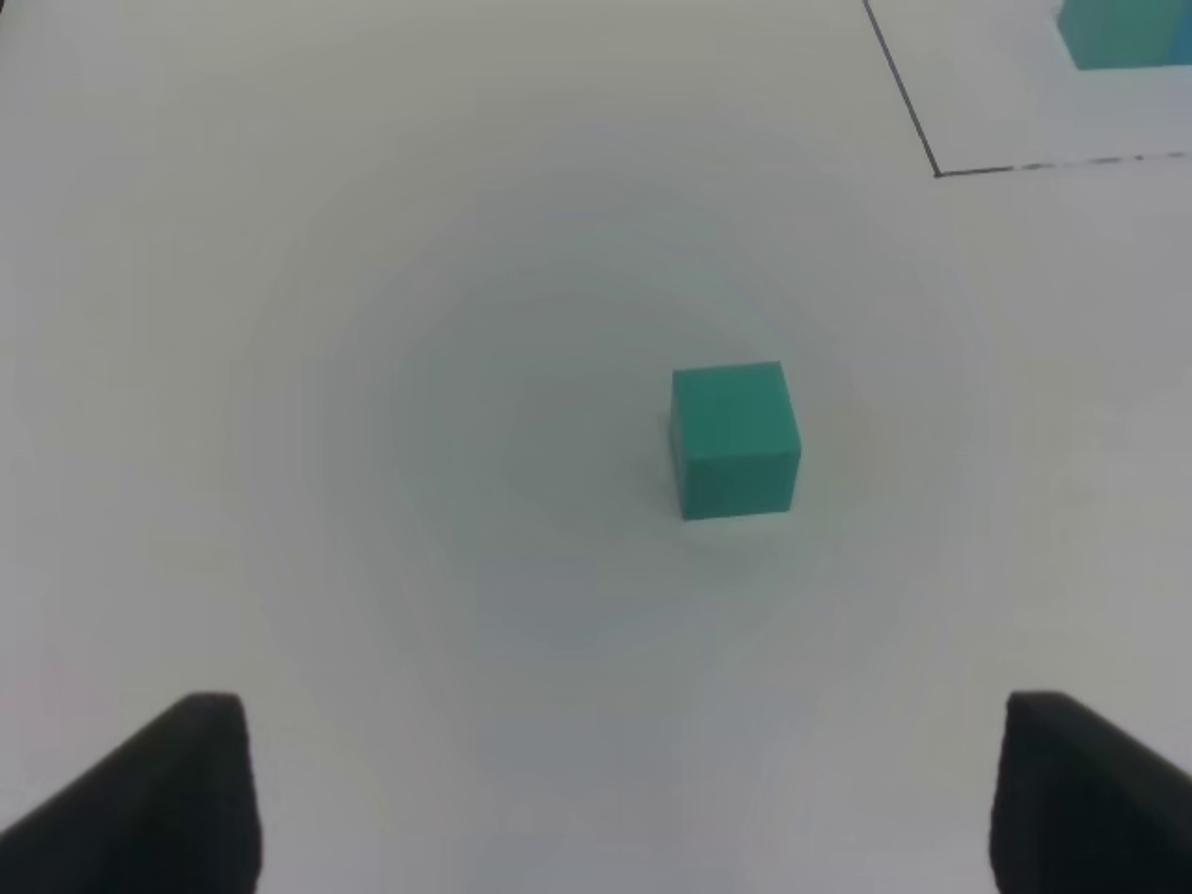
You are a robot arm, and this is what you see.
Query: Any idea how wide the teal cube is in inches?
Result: 1.7
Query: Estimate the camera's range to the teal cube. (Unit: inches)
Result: 15.5
